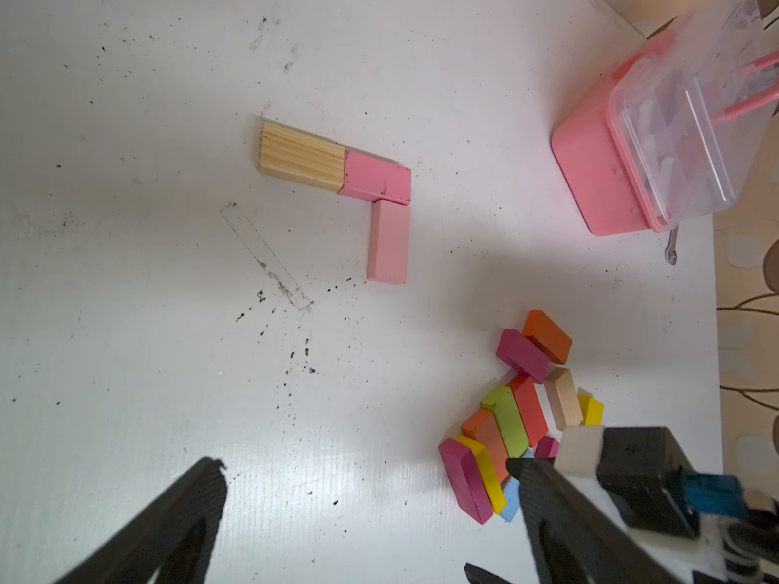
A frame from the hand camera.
The gap from the gripper tips to the pink block near [378, 179] is around 0.21 meters.
Relative to where the gripper currently aims, the plain wood block near [303, 159] lies 0.05 meters left and 0.06 meters up.
The camera sees the orange block near [540, 331] at a depth of 0.34 meters.
The lateral shift required before the jaws line up with the yellow block near [488, 473] is 0.10 meters right.
To reach the orange block near [540, 331], the hand has to go right.
